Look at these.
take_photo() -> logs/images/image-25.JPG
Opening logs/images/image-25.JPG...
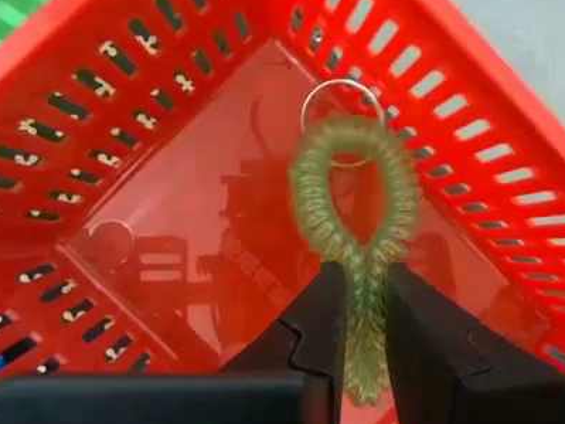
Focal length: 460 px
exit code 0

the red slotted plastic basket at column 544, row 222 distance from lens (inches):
4.2
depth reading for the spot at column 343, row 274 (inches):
3.8
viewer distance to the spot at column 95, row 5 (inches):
3.2
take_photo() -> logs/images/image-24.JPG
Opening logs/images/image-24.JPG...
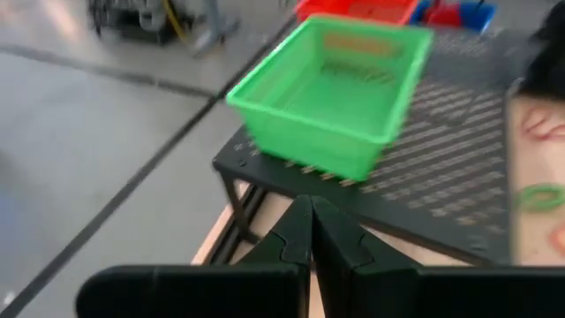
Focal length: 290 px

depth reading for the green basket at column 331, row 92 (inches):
11.3
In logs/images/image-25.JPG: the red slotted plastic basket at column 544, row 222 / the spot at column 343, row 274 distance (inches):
2.1
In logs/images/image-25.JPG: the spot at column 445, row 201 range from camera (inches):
5.3
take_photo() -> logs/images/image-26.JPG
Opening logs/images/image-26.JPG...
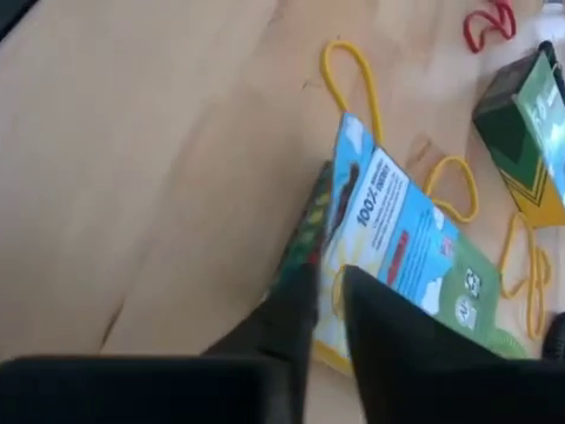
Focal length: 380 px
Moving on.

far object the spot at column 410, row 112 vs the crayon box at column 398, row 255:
spot at column 410, row 112
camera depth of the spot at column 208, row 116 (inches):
5.1
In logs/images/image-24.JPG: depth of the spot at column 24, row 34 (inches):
115.1
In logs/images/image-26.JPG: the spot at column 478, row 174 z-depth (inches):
9.0
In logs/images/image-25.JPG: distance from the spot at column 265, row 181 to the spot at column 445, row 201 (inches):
2.2
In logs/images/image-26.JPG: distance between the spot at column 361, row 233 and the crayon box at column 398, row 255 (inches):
0.8
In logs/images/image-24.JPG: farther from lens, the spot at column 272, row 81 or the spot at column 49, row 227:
spot at column 49, row 227
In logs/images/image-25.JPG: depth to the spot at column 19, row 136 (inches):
3.7
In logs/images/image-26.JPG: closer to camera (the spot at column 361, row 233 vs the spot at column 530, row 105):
spot at column 361, row 233
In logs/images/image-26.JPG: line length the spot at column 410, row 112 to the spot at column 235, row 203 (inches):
4.6
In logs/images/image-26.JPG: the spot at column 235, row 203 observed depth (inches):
5.1
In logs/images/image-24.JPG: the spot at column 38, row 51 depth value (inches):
105.9
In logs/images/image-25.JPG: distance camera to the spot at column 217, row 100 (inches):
5.5
